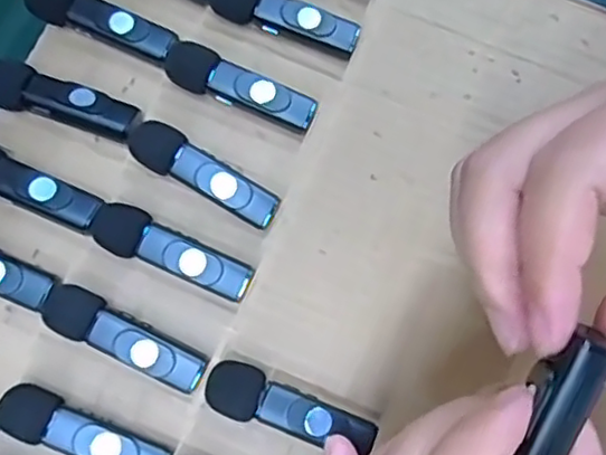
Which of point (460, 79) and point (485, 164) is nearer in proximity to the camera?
point (485, 164)

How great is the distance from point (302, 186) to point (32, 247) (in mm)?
112

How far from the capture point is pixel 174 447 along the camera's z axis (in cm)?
27.9

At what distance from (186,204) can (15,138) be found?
0.077 metres

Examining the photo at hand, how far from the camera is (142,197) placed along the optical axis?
0.297 m

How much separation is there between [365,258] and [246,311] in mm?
53

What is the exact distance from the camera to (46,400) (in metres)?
0.272

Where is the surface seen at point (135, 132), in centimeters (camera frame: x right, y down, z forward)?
(-6.8, -3.9, 28.9)

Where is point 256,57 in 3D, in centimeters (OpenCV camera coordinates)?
(-2.0, -7.5, 30.8)

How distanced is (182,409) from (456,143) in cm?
15.6

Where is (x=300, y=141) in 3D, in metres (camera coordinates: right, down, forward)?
(-0.001, -0.037, 0.300)

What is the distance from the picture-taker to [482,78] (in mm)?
303

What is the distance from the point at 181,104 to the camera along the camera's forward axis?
0.303 metres

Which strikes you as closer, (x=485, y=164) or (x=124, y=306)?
(x=485, y=164)

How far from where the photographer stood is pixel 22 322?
11.40 inches

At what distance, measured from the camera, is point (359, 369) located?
0.930 feet

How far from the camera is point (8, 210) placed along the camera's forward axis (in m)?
0.290

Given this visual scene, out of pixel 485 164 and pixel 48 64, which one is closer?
pixel 485 164

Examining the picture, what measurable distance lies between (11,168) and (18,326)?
0.207ft

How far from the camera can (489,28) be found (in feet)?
1.014

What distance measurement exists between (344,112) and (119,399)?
148 mm
